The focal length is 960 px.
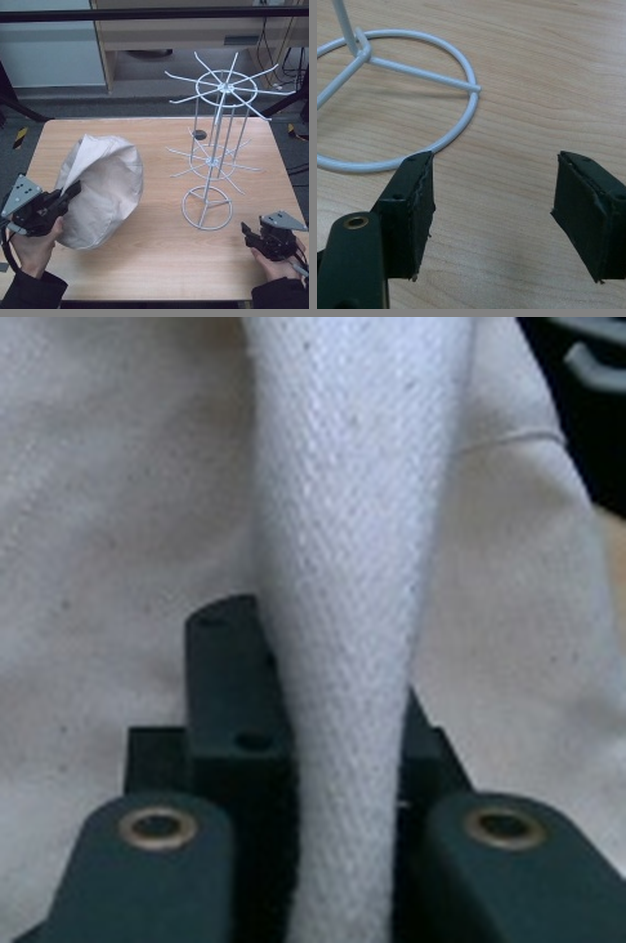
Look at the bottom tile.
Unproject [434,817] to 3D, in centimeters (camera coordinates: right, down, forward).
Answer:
(0.9, 1.5, 7.7)

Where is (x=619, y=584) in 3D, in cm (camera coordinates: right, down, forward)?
(18.9, -2.9, 63.4)

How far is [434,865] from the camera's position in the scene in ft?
0.242

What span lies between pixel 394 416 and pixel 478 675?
0.086 meters

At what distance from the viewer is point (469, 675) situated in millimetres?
172

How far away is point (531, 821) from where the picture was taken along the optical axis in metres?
0.077

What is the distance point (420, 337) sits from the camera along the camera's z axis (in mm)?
99

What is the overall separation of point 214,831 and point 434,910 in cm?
1.7

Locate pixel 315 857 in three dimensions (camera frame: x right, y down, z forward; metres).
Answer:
(0.000, 0.019, 0.082)

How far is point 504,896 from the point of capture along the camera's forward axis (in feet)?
0.221

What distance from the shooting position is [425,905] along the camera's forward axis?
0.075 m

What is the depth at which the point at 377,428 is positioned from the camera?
0.093m

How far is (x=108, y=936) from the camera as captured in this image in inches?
2.39

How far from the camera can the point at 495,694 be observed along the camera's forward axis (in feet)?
0.565
